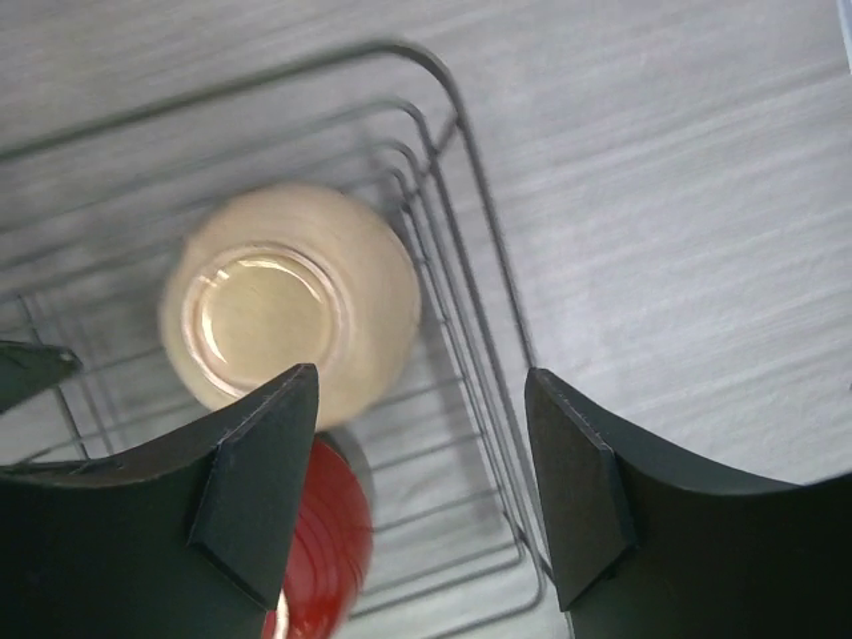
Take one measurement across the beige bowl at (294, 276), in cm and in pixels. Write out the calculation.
Actual size ≈ 9.3 cm
Opposite edges: (167, 281), (417, 324)
Size in pixels = √((417 - 167)² + (324 - 281)²) = 254 px
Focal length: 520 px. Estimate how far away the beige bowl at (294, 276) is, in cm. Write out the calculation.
Depth = focal length × actual size / size in pixels = 520 × 9.3 / 254 = 19.0 cm
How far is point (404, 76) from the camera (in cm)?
26.4
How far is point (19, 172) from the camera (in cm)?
25.8
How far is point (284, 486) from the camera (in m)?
0.116
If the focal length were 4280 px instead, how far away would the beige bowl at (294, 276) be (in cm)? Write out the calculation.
Depth = focal length × actual size / size in pixels = 4280 × 9.3 / 254 = 156.7 cm
